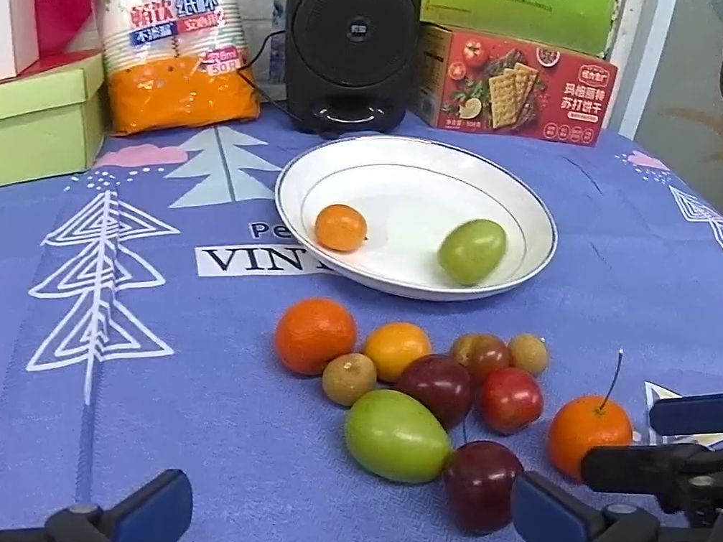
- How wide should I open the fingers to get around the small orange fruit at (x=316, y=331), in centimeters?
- 4.0 centimeters
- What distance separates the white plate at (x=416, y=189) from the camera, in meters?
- 0.415 meters
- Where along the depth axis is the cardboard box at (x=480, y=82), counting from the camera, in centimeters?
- 48.3 centimeters
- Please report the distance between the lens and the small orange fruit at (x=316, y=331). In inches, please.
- 9.9 inches
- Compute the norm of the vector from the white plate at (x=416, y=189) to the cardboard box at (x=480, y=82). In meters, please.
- 0.176 meters
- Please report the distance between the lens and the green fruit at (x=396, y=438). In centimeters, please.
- 21.3 centimeters
